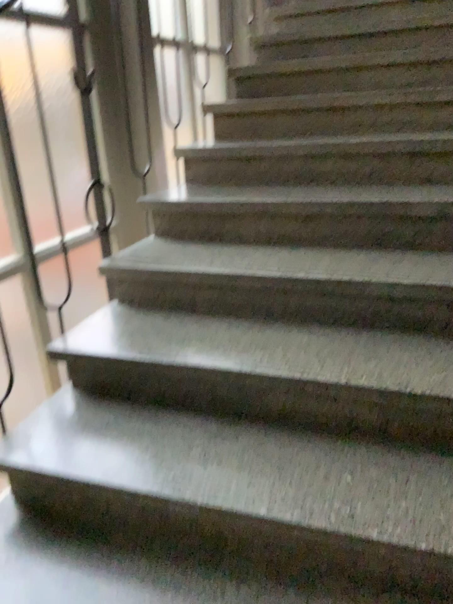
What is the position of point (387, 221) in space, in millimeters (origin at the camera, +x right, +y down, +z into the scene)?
(532, -243, 1664)

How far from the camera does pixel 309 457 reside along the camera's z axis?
1193 mm

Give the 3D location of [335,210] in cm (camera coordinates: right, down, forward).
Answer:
(37, -29, 169)

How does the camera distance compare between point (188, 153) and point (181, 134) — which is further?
point (181, 134)

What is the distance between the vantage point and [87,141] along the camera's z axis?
248 centimetres

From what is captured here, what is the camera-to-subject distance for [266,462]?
119 cm

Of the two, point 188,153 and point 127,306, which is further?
point 188,153

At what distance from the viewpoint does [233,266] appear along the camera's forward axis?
1610 millimetres

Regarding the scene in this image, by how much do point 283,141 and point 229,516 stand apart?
1.43 metres

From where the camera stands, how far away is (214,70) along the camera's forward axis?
2.93 metres

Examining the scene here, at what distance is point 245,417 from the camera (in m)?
1.36

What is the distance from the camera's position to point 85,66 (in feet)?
7.75

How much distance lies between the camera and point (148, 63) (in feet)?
7.84

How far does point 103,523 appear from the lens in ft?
4.07

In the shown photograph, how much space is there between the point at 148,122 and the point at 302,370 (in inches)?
65.9

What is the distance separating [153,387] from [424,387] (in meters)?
0.73

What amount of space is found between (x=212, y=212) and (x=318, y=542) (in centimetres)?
117

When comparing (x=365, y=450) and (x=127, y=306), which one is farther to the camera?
(x=127, y=306)

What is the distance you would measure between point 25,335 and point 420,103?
179 cm

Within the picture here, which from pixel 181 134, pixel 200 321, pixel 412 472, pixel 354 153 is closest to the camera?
pixel 412 472

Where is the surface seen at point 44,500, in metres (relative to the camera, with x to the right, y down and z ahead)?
(-0.47, 0.53, 1.31)

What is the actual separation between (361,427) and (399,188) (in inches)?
35.3

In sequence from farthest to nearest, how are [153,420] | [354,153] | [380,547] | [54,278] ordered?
[54,278]
[354,153]
[153,420]
[380,547]
